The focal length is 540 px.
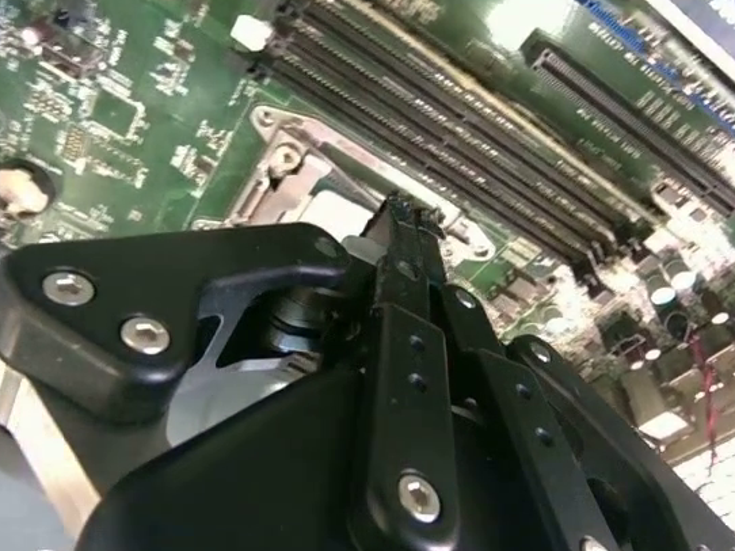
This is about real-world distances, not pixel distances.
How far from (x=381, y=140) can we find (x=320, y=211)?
0.034 metres

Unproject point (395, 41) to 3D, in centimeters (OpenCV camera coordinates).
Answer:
(0.8, -7.0, 15.9)

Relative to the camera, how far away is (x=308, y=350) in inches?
4.31

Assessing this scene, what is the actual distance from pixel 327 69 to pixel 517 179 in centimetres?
7.4

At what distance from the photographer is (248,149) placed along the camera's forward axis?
18.9cm

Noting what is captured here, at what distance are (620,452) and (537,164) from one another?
0.355ft

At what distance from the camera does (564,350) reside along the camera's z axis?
0.238 metres

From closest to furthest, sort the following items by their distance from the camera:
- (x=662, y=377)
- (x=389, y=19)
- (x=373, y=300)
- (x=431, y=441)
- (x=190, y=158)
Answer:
(x=431, y=441)
(x=373, y=300)
(x=389, y=19)
(x=190, y=158)
(x=662, y=377)

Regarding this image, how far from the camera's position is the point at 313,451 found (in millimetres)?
71

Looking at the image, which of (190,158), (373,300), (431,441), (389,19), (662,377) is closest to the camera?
(431,441)

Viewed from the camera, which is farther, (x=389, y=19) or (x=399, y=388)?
(x=389, y=19)

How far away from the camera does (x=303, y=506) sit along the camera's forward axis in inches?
2.48

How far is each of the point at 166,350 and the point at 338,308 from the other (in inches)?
1.80

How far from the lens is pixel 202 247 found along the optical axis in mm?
91

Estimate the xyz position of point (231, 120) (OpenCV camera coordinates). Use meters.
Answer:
(-0.047, -0.053, 0.182)

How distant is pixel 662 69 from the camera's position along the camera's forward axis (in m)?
0.161

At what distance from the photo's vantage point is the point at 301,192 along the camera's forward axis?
18.9 cm

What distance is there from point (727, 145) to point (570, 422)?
5.00 inches

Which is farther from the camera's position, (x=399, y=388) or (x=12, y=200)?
(x=12, y=200)

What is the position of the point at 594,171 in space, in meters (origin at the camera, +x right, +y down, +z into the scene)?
(0.077, -0.035, 0.182)

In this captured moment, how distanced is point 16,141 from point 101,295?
163 mm

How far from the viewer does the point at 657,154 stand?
0.167 metres

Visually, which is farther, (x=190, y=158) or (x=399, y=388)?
(x=190, y=158)
